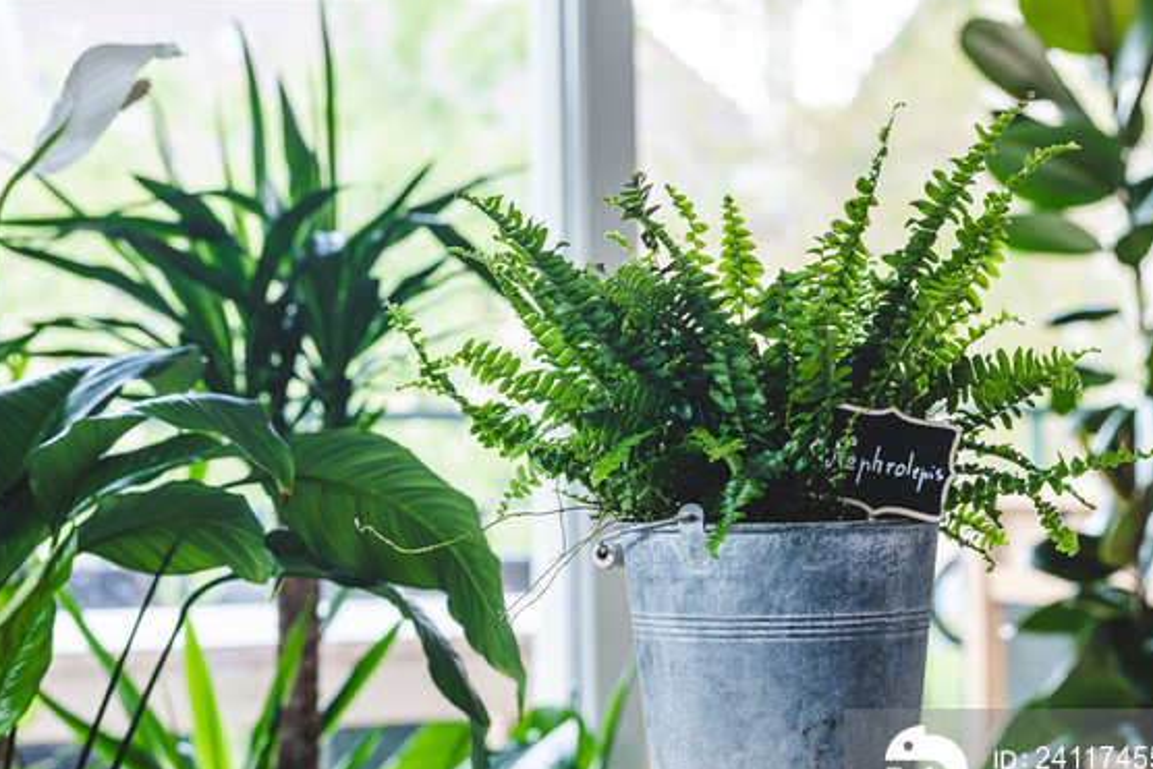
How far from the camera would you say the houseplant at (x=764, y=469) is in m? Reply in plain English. Relative to the camera, the houseplant at (x=764, y=469) sits at a depth of 1.26 m.
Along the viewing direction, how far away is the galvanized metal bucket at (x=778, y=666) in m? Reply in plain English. The distance between the lens and the galvanized metal bucket at (x=778, y=666) is 1.25 m.
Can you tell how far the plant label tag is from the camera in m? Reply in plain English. In this image, the depth of the plant label tag is roughly 1.27 m.
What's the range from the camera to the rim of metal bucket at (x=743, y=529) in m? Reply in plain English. The rim of metal bucket at (x=743, y=529) appears at a camera distance of 1.26 m.
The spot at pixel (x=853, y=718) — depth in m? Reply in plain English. The distance from the camera to the spot at pixel (x=853, y=718) is 1.26 m.
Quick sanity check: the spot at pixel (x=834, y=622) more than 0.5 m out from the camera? Yes
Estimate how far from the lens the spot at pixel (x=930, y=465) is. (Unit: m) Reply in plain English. Relative to the camera, the spot at pixel (x=930, y=465) sits at a depth of 1.27 m.
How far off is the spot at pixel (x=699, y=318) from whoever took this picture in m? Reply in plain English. The depth at the spot at pixel (x=699, y=318) is 1.29 m.
